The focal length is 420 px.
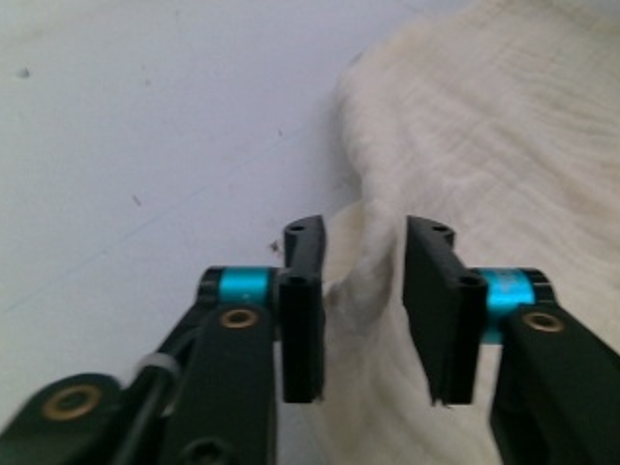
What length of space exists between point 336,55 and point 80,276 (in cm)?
15.9

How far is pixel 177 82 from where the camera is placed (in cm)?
20.2

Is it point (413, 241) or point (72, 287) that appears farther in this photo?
point (72, 287)

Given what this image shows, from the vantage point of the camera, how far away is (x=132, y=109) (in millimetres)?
190

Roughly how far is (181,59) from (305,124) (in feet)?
0.25

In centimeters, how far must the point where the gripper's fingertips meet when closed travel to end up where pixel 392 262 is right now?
0.9

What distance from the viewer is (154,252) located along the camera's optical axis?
0.15 meters

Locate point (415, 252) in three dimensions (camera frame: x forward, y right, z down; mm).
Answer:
(93, 24, 5)

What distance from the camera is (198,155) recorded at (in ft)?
0.58

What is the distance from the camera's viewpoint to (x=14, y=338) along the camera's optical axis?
0.431 ft

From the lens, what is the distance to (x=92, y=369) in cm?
12.7

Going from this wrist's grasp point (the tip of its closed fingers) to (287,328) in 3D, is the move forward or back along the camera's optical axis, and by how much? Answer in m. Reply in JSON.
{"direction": "back", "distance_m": 0.038}

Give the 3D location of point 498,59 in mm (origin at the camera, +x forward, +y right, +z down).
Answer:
(221, 101, -93)

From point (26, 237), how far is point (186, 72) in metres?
0.10

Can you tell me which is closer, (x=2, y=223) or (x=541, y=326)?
(x=541, y=326)

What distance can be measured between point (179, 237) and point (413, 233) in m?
0.09

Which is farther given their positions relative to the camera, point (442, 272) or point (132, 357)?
point (132, 357)

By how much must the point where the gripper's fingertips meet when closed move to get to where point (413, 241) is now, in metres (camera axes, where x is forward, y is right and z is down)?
(-0.017, 0.010, -0.005)

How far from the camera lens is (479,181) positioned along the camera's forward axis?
0.566 ft

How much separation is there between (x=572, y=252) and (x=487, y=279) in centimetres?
10.3

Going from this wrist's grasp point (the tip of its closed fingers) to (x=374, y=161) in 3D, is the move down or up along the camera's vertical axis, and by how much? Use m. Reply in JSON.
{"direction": "up", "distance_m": 0.032}

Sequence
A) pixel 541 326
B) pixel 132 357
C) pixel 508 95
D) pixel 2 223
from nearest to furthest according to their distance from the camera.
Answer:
pixel 541 326
pixel 132 357
pixel 2 223
pixel 508 95

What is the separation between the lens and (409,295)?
0.315 feet

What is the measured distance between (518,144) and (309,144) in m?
0.09

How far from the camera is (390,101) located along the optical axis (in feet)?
0.62

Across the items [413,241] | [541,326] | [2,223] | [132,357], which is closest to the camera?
[541,326]

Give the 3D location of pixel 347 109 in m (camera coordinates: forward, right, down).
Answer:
(0.175, 0.016, -0.051)
